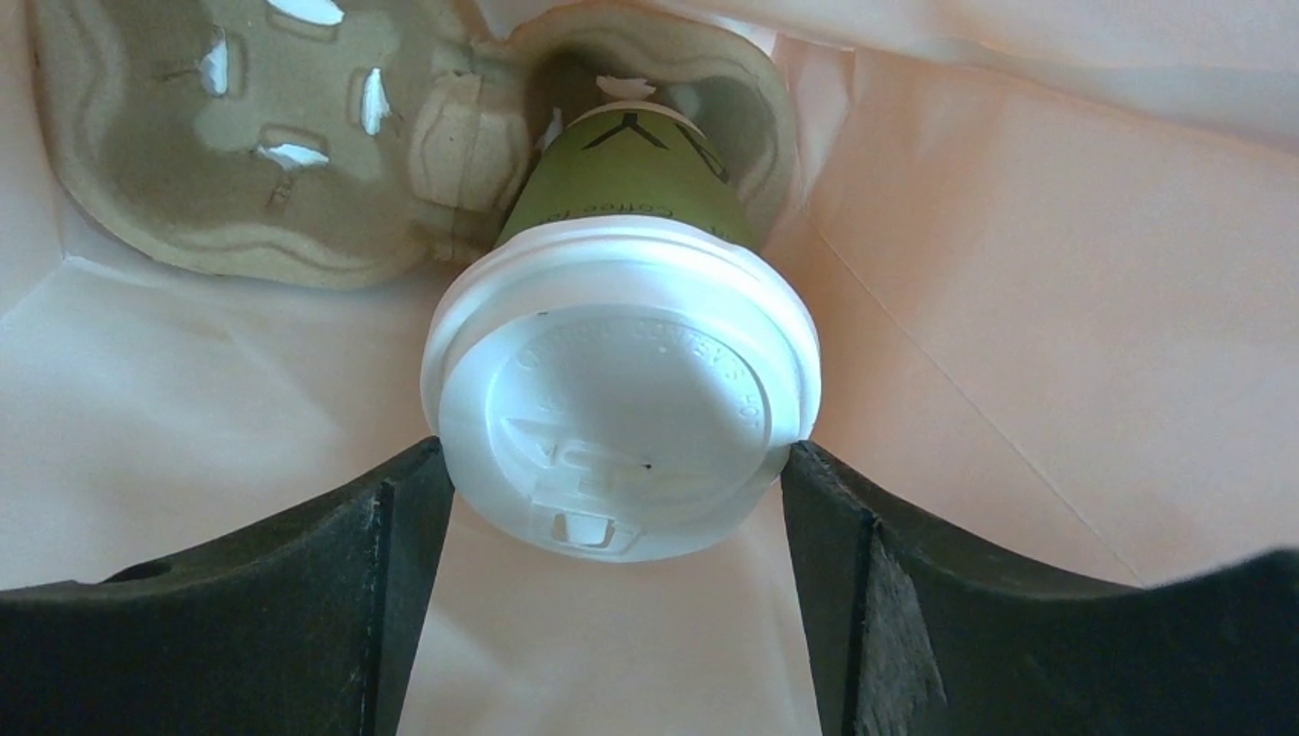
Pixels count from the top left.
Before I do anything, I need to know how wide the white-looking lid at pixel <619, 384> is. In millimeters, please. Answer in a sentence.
In reality, the white-looking lid at pixel <619, 384> is 81 mm wide.
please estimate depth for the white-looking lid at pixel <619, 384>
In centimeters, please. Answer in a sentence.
The estimated depth of the white-looking lid at pixel <619, 384> from the camera is 13.1 cm.
